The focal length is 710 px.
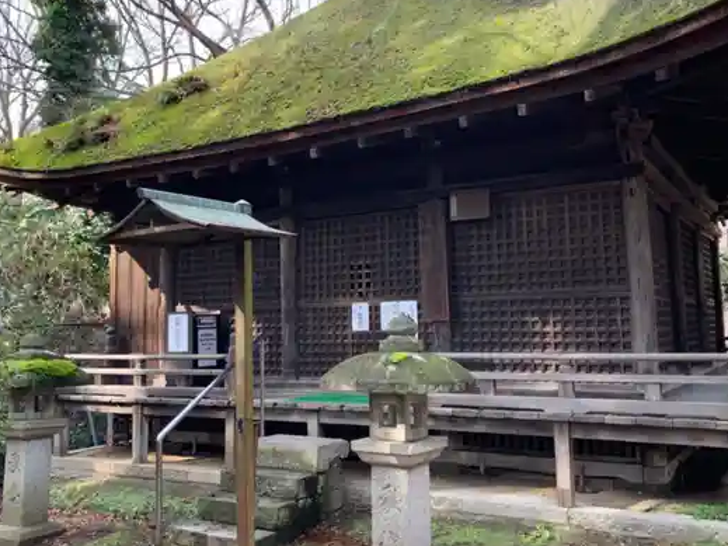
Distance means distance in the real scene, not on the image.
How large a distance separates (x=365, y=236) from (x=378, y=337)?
133 cm

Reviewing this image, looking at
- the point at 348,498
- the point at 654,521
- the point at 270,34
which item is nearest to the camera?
the point at 654,521

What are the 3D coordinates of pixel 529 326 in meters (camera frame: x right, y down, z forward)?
(1.93, 0.62, 8.27)

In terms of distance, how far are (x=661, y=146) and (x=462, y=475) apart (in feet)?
15.6

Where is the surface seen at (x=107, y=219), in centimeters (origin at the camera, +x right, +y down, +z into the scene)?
(-528, -110, 1462)

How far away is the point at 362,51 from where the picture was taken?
10537 mm

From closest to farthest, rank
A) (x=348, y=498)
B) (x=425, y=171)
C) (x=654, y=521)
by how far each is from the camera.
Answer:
(x=654, y=521)
(x=348, y=498)
(x=425, y=171)

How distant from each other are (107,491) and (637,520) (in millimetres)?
5708

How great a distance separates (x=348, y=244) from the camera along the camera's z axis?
31.1ft

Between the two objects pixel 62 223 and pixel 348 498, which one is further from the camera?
pixel 62 223

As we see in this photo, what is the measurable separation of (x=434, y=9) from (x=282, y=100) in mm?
2882

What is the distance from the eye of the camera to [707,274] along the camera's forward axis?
1279 centimetres

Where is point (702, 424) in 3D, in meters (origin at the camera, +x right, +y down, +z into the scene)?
(2.80, 1.25, 5.90)

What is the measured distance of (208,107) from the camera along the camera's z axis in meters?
11.0

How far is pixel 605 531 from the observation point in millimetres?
6036

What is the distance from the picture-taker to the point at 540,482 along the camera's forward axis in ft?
24.3

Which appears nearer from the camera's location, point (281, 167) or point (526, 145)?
point (526, 145)

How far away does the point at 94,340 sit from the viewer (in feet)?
41.5

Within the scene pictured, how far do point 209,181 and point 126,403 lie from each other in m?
3.39

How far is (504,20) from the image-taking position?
9368mm

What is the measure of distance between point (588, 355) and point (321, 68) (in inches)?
241

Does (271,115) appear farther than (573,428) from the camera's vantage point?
Yes

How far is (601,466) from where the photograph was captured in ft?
23.4
